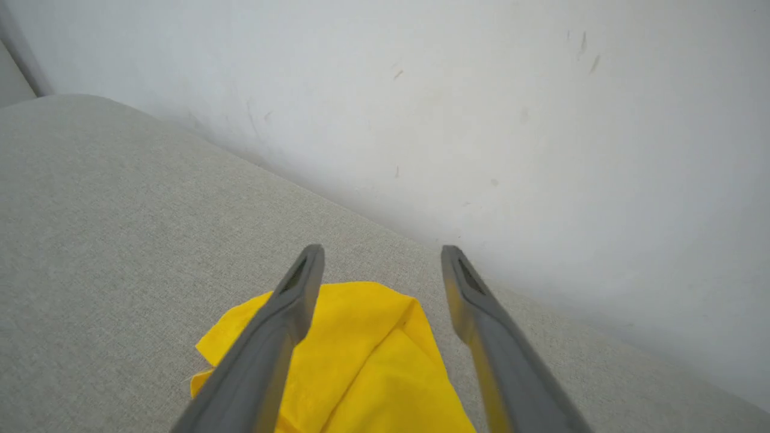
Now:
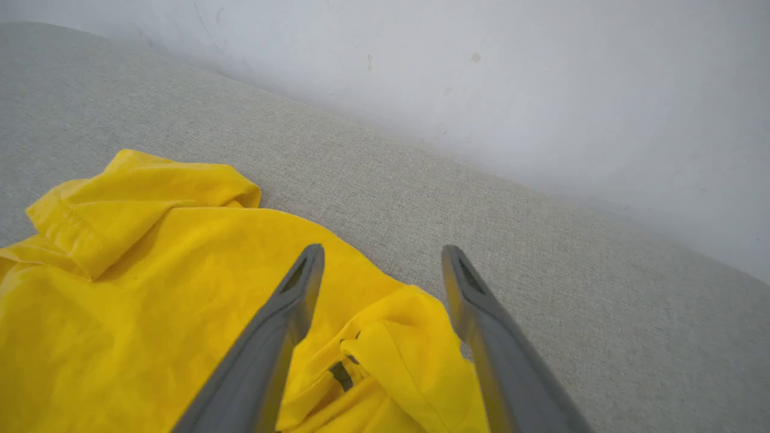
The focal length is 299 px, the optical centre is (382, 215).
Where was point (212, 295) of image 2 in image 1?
hidden
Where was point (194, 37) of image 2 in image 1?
[241, 129]
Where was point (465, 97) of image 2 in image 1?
[483, 212]
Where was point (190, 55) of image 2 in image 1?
[232, 141]
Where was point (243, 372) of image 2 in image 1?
on the gripper
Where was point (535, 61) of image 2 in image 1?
[549, 192]
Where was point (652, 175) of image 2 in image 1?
[657, 299]
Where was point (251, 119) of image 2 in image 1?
[289, 218]
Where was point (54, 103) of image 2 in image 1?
[108, 184]
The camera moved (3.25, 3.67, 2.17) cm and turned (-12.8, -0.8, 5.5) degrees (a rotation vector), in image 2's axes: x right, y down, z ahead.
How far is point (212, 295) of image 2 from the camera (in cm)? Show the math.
Match in image 1: hidden, so can't triangulate
Depth ≈ 17.7 cm
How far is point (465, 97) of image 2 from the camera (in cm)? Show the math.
Match in image 1: (483, 212)
Lens distortion: small
Without the rotation = (483, 212) rotated by (12.8, 0.8, -5.5) degrees = (487, 133)
Shift in y = 133 − 97 = 36 px
Pixels from centre = 133 − 215 = -82 px
Depth = (focal length × move down − pixels from centre × move ahead) ÷ shift = (299 × 3.67 − (-82) × 2.17) ÷ 36 = (1097.33 − (-177.94)) ÷ 36 = 1275.27 ÷ 36 = 35.4 cm
